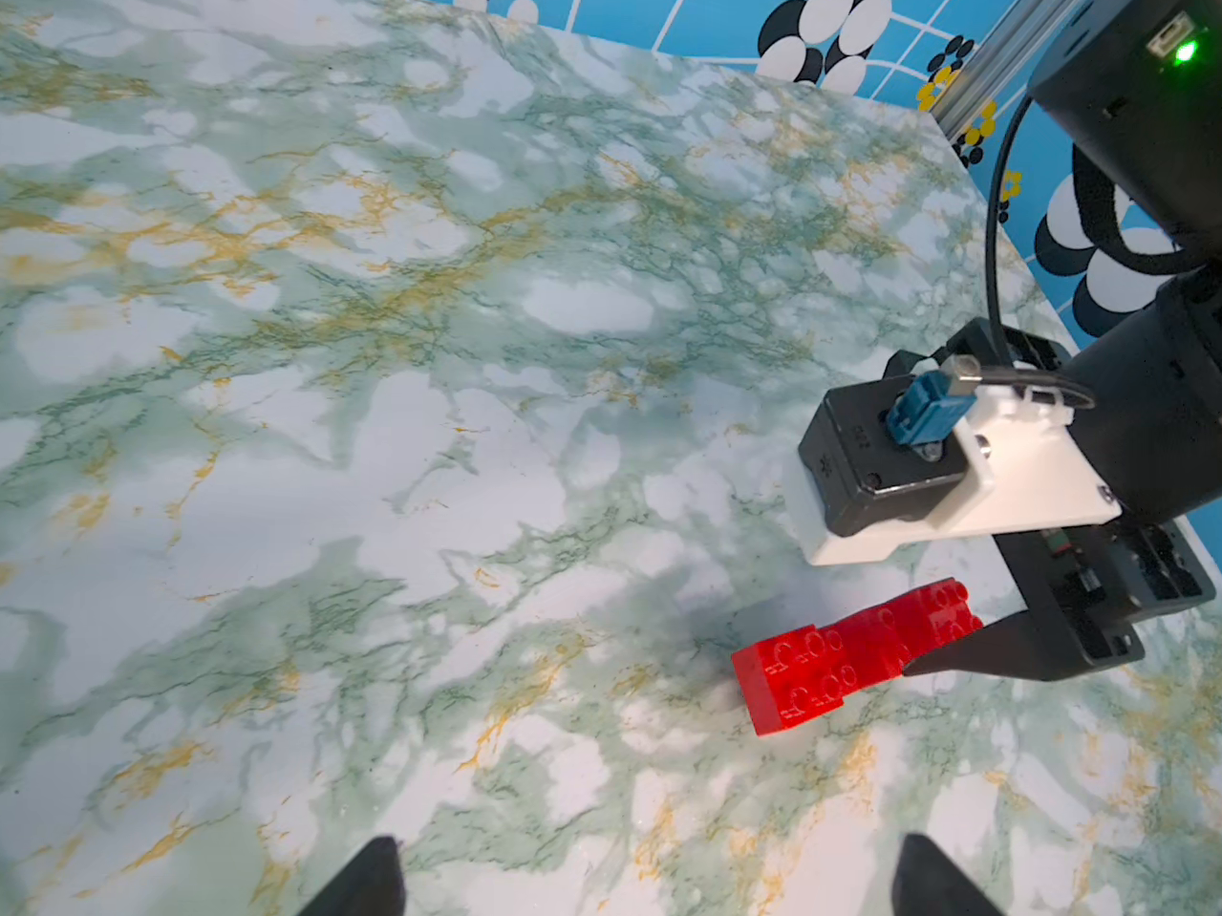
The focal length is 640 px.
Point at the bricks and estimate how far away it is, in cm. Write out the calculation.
Pixel: (849, 652)
Opposite edges: (744, 696), (977, 617)
Size in pixels = √((977 - 744)² + (696 - 617)²) = 246 px
Physical size ≈ 11.2 cm
Distance from the camera = focal length · physical size / size in pixels = 640 · 11.2 / 246 = 29.1 cm
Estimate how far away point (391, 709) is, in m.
0.252
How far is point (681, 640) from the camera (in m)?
0.322
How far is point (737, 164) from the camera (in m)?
0.525
